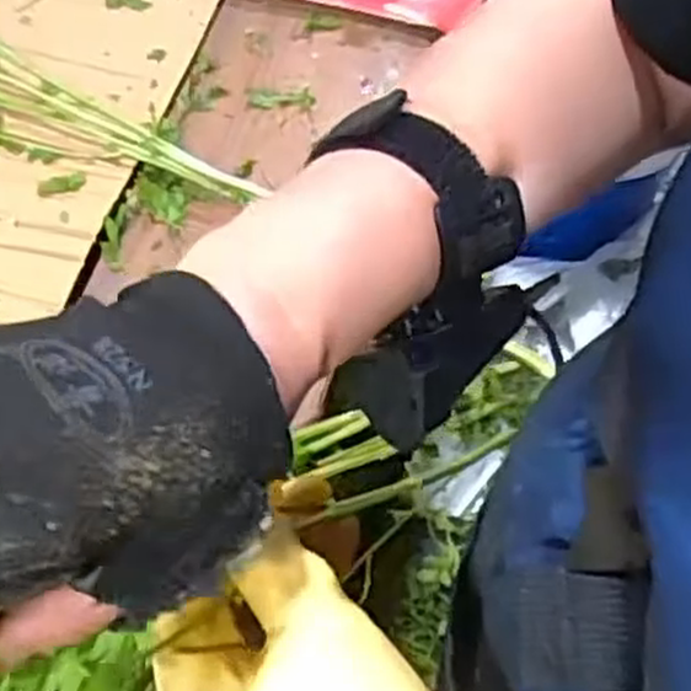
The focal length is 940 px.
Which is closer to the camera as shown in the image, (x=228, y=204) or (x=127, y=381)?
(x=127, y=381)

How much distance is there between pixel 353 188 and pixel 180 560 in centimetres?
12.5

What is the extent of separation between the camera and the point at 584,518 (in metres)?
0.33

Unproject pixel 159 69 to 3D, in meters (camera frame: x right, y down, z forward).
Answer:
(-0.153, -0.227, 0.749)

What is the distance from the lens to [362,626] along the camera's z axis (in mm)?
302

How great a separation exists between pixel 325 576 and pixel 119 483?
0.355 ft

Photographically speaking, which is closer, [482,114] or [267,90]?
[482,114]

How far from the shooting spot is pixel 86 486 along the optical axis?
216mm

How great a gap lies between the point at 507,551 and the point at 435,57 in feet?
0.59

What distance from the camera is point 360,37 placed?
2.597 ft

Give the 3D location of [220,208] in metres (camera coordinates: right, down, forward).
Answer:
(-0.092, -0.102, 0.687)

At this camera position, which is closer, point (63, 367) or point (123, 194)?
point (63, 367)

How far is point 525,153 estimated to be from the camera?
0.31 metres

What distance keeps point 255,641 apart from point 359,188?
150mm

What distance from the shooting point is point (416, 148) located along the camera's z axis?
296 millimetres

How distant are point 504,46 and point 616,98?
0.04 meters

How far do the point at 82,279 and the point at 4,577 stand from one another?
0.45 m

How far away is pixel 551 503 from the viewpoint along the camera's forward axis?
0.34m

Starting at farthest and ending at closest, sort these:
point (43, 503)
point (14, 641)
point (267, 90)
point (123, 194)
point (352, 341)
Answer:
point (267, 90), point (123, 194), point (352, 341), point (14, 641), point (43, 503)

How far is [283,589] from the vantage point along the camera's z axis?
306mm

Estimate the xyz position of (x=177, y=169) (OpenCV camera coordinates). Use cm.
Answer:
(-12.3, -13.0, 67.7)

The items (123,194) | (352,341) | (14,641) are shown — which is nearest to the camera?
(14,641)

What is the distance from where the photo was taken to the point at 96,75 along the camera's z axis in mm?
743
